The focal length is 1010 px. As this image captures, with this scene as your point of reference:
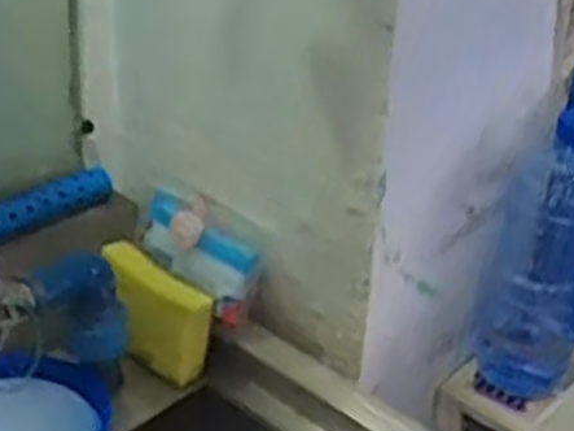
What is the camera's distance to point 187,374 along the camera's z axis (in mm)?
729

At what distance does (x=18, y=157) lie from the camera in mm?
748

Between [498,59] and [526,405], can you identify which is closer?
[498,59]

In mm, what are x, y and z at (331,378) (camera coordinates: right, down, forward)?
(31, 113, 703)

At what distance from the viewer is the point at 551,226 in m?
0.775

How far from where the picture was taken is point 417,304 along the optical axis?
2.525 ft

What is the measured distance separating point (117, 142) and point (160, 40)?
0.112 m

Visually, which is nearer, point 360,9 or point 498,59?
point 360,9

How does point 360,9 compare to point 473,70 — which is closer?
point 360,9

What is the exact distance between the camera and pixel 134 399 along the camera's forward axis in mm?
754

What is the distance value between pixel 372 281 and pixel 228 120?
153mm

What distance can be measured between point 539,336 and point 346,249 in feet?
0.819

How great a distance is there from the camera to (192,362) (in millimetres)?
721

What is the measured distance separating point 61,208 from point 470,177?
1.012 ft

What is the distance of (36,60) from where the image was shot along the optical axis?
748 mm

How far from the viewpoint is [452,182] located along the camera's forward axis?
745 millimetres

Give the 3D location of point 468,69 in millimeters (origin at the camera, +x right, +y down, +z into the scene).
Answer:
(126, -102, 694)

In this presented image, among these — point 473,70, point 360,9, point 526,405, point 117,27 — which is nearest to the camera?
point 360,9

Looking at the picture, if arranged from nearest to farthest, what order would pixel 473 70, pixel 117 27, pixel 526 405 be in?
pixel 473 70
pixel 117 27
pixel 526 405

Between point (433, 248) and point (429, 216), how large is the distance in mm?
29

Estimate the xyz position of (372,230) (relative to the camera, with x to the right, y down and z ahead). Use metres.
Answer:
(0.057, 0.010, 0.668)

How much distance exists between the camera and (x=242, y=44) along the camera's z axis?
0.677 metres

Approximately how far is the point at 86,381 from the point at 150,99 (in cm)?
21.6
